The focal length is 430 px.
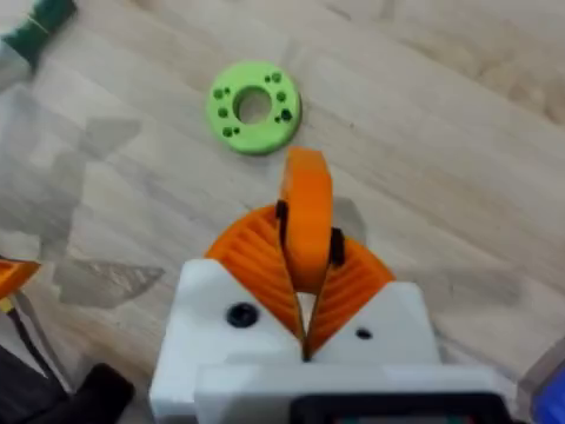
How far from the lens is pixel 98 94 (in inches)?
17.54

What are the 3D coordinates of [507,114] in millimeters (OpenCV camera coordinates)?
(212, -91, 396)

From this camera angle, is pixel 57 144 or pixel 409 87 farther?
pixel 57 144

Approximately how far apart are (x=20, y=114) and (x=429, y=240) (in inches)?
16.92

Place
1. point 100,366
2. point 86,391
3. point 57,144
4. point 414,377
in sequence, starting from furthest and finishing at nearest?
1. point 57,144
2. point 100,366
3. point 86,391
4. point 414,377

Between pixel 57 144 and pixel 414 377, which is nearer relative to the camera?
pixel 414 377

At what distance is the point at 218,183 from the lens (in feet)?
1.388

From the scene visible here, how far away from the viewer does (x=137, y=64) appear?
1.454 feet

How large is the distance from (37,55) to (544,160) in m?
0.514

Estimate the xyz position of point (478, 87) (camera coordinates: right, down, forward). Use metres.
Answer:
(0.186, -0.118, 0.401)

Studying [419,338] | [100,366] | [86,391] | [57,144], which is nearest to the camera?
[419,338]

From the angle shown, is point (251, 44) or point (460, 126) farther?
point (251, 44)

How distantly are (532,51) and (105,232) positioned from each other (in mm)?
448

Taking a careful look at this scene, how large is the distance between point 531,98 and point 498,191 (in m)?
0.094

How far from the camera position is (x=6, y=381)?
0.421 metres

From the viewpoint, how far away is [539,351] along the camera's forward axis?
373 millimetres

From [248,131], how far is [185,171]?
0.254ft

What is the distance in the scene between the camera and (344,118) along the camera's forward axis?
41.4cm

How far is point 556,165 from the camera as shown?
1.269ft

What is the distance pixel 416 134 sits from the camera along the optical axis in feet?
1.327

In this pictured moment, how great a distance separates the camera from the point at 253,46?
43.0cm

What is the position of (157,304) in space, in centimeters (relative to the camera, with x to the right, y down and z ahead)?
(-12.0, 8.9, 41.9)

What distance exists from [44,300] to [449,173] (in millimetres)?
410
